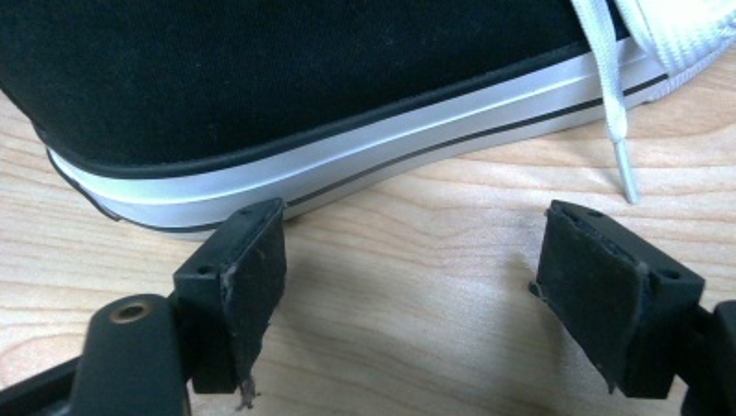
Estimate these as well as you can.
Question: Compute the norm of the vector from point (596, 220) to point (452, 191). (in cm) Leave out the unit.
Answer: 4.7

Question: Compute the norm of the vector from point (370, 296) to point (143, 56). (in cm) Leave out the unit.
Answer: 7.3

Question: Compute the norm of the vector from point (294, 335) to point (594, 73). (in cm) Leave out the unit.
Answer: 10.5

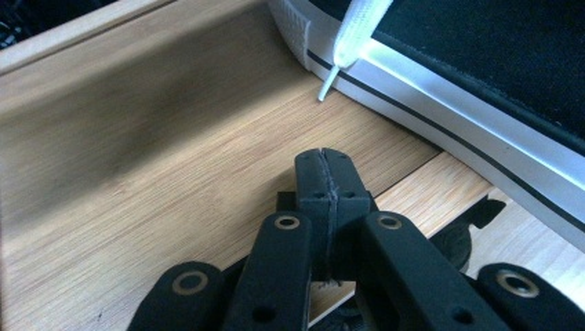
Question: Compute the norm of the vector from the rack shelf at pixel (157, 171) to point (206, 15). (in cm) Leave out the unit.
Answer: 11.2

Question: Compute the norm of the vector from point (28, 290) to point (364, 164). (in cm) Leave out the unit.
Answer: 13.3

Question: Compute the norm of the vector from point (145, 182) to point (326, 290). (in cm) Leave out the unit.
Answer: 8.8

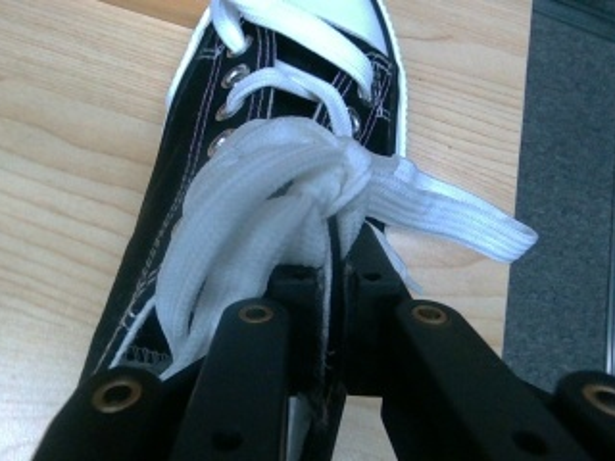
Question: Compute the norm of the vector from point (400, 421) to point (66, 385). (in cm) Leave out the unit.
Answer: 12.0

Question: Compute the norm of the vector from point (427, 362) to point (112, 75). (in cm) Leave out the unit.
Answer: 17.1

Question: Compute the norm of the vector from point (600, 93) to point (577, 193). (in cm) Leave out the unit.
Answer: 31.1

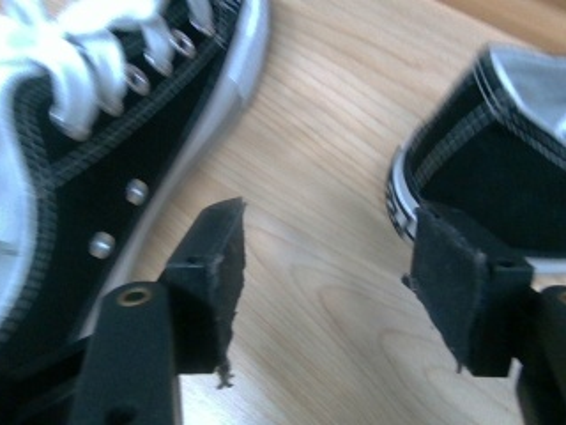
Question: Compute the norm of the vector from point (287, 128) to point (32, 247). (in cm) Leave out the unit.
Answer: 12.0

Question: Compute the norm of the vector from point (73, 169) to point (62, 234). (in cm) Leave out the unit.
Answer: 2.5

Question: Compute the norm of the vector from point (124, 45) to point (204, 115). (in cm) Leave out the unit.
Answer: 4.2

